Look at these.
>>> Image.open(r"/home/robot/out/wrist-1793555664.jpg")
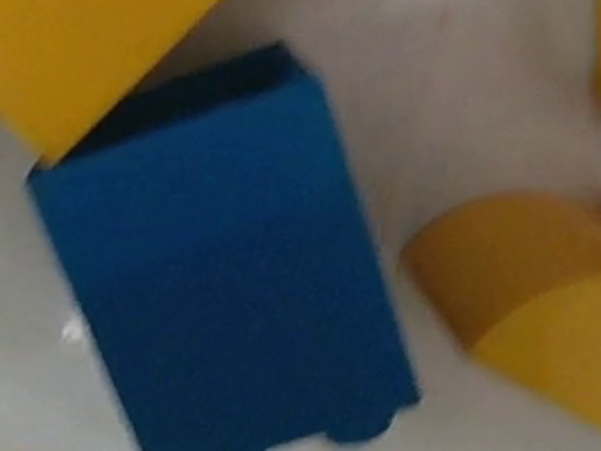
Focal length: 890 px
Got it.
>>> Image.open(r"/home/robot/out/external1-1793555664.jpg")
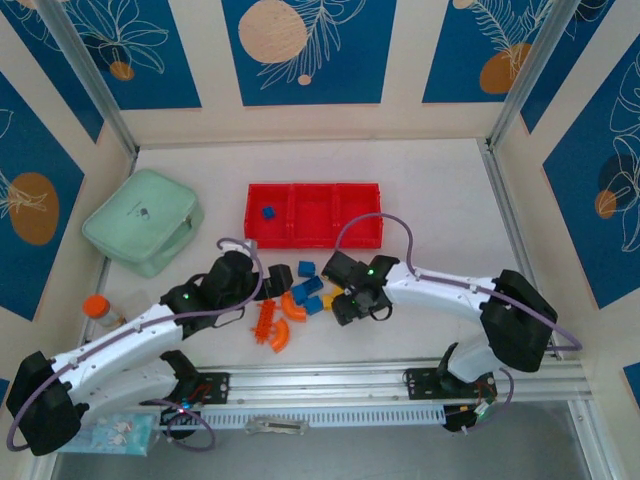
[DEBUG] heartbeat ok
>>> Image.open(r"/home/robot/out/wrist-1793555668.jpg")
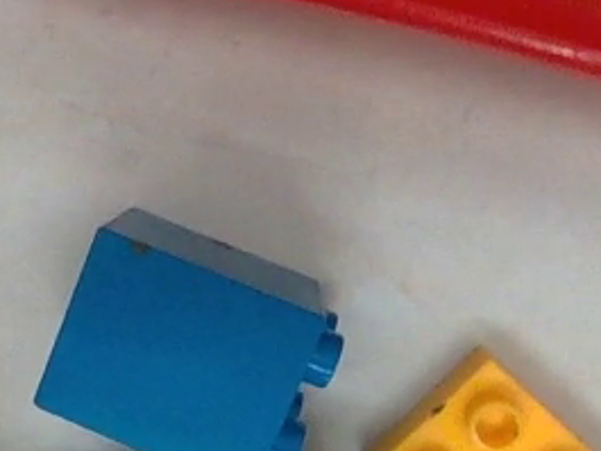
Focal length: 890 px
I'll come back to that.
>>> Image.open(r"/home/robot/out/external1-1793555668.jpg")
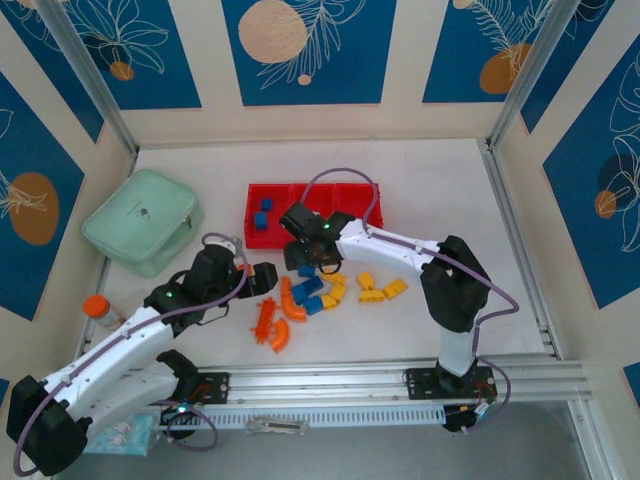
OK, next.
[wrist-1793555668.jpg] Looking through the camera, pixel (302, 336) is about 14.0 centimeters away.
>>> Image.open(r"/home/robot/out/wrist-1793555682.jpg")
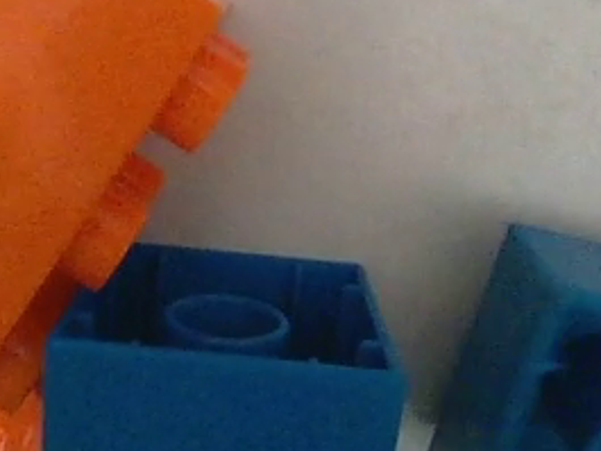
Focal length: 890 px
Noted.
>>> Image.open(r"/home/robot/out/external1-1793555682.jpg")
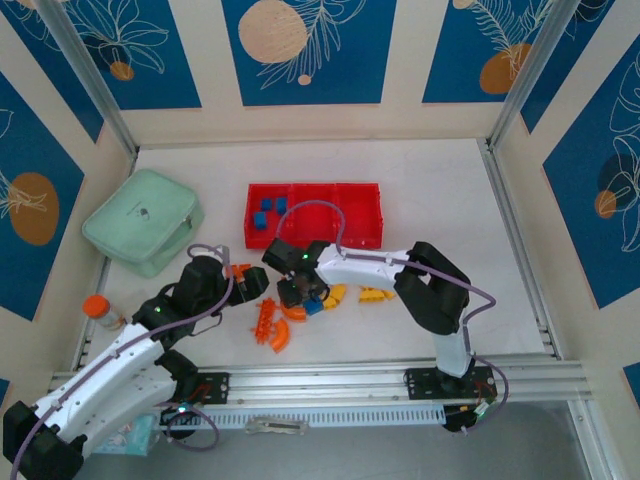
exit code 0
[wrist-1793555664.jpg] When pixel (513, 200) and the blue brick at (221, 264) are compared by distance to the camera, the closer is the blue brick at (221, 264).
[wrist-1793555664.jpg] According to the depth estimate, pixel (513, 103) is 12.3 centimeters from the camera.
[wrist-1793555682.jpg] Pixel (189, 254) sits 10.3 centimeters from the camera.
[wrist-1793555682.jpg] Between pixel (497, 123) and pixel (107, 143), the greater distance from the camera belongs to pixel (497, 123).
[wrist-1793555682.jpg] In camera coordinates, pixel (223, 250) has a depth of 10.8 centimeters.
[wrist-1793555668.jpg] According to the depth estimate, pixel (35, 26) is 16.3 centimeters from the camera.
